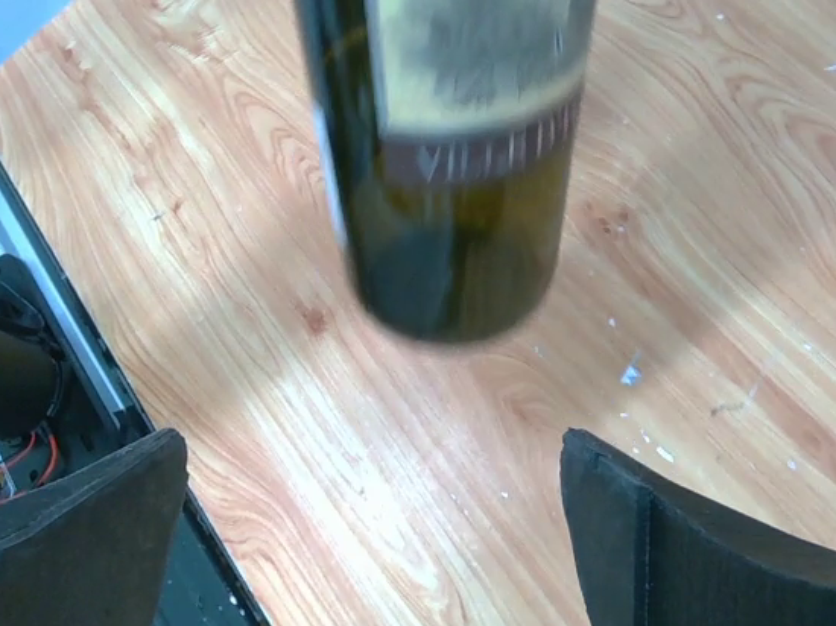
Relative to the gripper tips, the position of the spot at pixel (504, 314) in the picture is higher.
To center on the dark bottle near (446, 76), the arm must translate right.
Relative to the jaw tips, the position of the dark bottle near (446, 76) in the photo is higher.
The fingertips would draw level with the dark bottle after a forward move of 5.6 cm.
